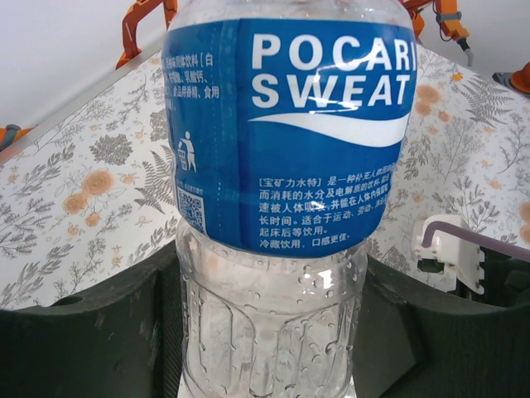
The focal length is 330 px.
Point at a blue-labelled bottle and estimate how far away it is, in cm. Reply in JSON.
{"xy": [290, 93], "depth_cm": 5.8}
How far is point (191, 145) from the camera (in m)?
0.069
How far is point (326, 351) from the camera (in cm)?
10.0
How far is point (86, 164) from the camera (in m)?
0.477
